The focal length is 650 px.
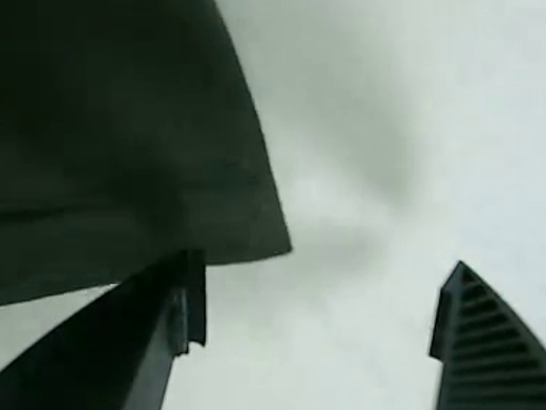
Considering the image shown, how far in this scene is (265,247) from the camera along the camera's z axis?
0.462 ft

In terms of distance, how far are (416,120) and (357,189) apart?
1.8cm

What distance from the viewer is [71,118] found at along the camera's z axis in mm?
125

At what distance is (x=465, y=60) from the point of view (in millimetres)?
118

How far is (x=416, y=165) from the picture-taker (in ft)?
0.42

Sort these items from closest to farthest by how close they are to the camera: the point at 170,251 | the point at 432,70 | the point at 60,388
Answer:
the point at 60,388 < the point at 432,70 < the point at 170,251

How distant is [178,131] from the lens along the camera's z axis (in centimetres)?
12.6

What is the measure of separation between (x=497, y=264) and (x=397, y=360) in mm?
34

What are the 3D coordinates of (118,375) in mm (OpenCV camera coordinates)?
(-23, 25, 96)

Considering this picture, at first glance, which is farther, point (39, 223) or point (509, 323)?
point (39, 223)

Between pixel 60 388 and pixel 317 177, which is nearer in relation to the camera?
pixel 60 388

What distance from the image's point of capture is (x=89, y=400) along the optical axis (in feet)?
0.30

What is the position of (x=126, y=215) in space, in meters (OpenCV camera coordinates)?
(-0.031, 0.002, 0.137)

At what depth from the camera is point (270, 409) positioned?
169 mm

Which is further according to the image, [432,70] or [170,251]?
[170,251]

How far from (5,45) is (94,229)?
4.2 cm

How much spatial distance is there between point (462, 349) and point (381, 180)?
40 millimetres

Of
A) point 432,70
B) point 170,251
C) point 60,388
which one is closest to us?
point 60,388

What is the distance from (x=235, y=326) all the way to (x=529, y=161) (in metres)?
0.07

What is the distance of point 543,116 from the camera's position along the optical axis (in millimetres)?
123

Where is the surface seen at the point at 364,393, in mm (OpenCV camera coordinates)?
(22, 46, 165)

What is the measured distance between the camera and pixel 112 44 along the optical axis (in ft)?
0.38
